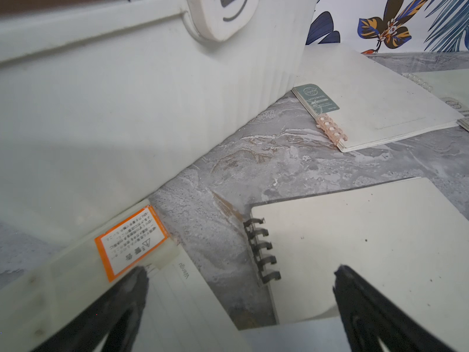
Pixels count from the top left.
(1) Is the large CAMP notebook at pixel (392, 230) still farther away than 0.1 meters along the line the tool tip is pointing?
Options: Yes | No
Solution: No
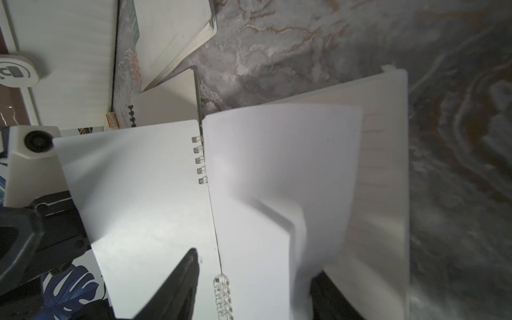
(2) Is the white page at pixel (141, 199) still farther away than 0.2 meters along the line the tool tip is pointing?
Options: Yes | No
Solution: No
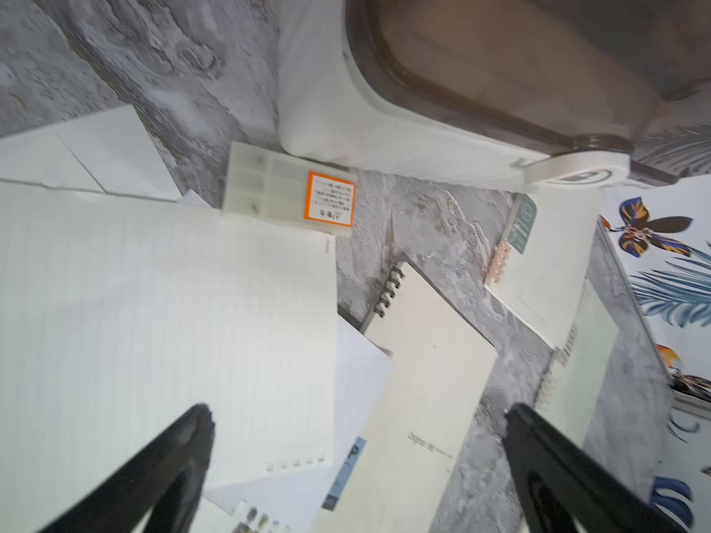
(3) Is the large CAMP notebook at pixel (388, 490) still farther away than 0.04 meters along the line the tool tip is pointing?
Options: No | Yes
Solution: Yes
